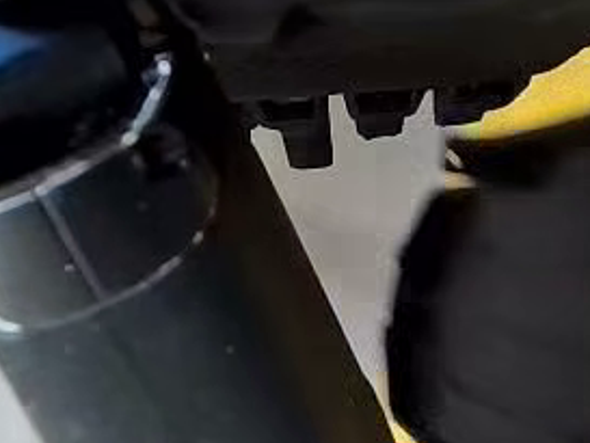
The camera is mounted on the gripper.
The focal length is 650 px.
Query: Depth to the point at [78, 381], please. Round it.
Result: ~0.06 m
Query: Measure the straight-line distance from the point at [204, 346] to the point at [31, 199]. Round it.
Result: ~0.02 m
Query: Looking at this photo, what's the depth of the point at [204, 346]? Round it.
Result: ~0.07 m
Query: Along the viewing direction, how far away is the point at [329, 357]? Round it.
Result: ~0.07 m
Query: What is the distance between the point at [76, 383] and the point at [329, 357], measured point to point? Round it.
Result: ~0.03 m
Query: camera to the point at [31, 199] distance pls
Round it.
Result: ~0.06 m
Query: Give the depth of the point at [413, 55] relative to the camera. Round it.
Result: ~0.07 m
